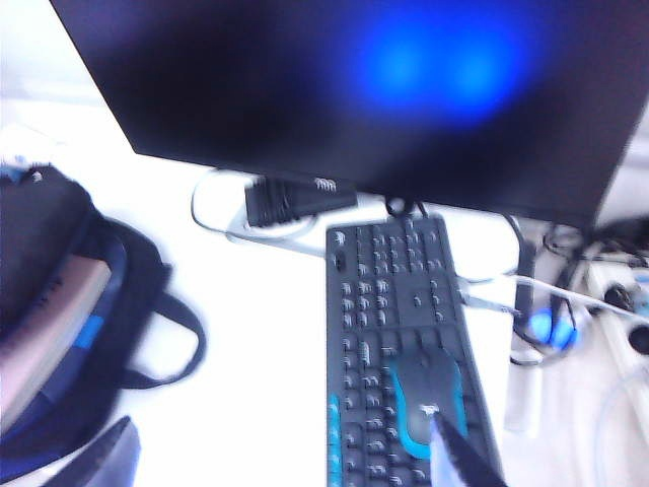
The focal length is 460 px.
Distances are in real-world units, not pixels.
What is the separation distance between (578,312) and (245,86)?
435 millimetres

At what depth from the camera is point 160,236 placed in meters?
0.631

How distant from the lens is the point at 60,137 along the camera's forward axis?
79.4 cm

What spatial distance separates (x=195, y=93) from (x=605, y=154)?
0.386 metres

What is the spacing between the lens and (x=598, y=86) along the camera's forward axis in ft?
1.072

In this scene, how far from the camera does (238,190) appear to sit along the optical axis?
0.667 m

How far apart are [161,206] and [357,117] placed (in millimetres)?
368

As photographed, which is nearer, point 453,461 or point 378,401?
point 453,461

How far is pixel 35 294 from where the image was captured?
436mm

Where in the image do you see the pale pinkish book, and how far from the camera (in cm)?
(42,323), 51.3 cm

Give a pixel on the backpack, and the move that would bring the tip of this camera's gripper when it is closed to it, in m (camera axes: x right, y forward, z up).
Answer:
[61, 254], offset (-0.260, 0.368, 0.025)

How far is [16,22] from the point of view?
0.658 meters

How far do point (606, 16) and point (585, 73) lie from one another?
0.041m

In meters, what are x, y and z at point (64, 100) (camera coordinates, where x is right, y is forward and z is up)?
(-0.438, 0.763, 0.232)

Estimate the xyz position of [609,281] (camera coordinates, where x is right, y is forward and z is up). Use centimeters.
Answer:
(31.3, 51.9, -4.4)

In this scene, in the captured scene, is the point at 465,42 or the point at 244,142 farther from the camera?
the point at 244,142

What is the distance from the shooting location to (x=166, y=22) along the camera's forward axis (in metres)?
0.421

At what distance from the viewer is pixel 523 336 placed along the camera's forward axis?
517mm

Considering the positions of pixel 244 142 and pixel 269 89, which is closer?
pixel 269 89
